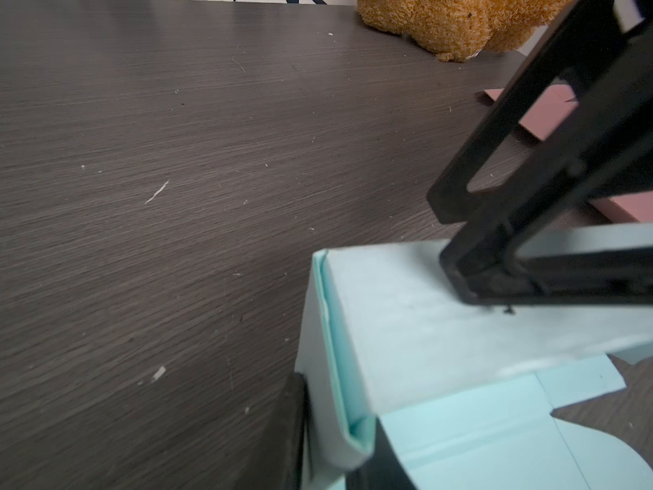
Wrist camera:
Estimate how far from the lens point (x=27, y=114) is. Maybe 20.6 cm.
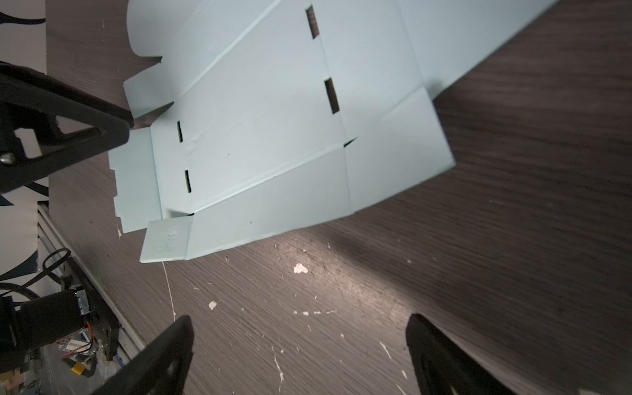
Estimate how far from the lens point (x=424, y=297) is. Maybe 11.2 cm.
